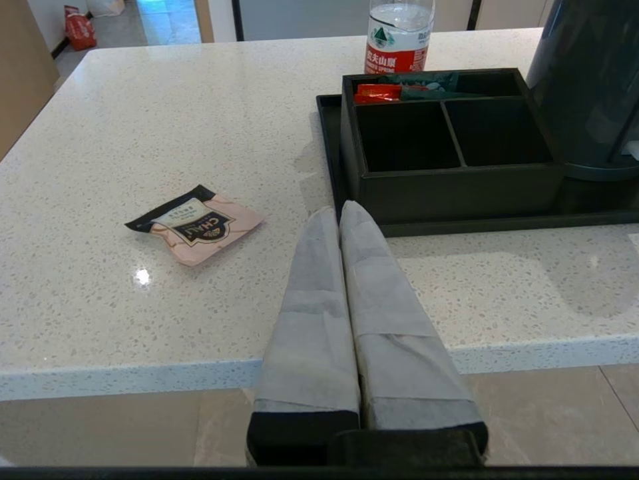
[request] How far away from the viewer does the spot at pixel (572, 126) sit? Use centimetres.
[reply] The depth is 39.4 cm.
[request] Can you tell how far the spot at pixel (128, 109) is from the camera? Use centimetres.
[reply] 53.5 cm from the camera.
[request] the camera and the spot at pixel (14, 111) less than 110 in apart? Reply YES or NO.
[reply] YES
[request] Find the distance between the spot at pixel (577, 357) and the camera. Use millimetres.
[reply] I'd say 320 mm.
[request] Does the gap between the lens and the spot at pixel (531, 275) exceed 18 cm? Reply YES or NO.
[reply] YES
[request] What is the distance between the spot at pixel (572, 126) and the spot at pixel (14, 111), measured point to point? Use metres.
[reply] Roughly 2.340 m.
